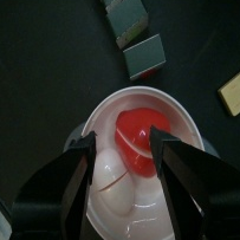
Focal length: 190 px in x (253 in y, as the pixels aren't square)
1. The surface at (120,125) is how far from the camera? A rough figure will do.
0.19 m.
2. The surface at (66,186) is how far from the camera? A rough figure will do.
0.08 m.
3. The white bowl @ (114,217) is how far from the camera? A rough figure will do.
0.19 m.
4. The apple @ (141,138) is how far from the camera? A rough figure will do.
0.18 m.
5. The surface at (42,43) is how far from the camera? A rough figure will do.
0.24 m.
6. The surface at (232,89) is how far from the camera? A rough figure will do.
0.20 m.
